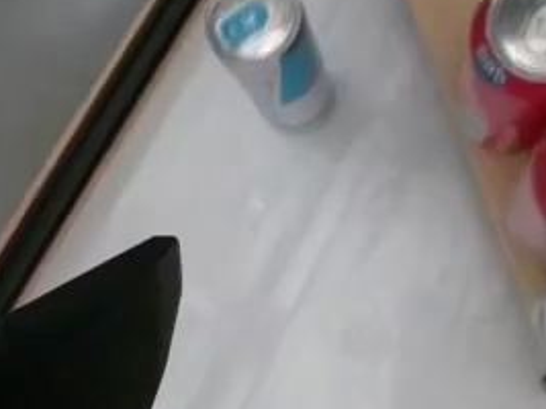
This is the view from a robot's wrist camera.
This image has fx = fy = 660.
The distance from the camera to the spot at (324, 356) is 43 cm.
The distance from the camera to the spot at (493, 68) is 28 cm.
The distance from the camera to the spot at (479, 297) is 42 cm.
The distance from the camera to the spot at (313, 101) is 41 cm.
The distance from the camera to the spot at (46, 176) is 47 cm.
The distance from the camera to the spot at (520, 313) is 41 cm.
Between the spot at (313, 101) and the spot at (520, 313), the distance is 19 cm.
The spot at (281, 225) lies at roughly 45 cm from the camera.
